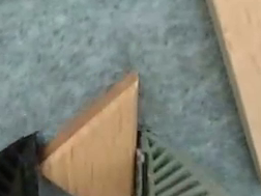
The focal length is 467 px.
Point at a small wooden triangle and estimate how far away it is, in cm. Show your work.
Position in the image: (99, 152)
Edge pixels: (44, 152), (135, 153)
Apparent size = √((135 − 44)² + (153 − 152)²) = 91 px
Real size ≈ 2.2 cm
Distance from the camera = focal length × real size ÷ apparent size = 467 × 2.2 ÷ 91 = 11.3 cm
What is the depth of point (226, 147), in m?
0.121
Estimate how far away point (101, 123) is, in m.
0.107
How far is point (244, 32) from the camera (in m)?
0.095
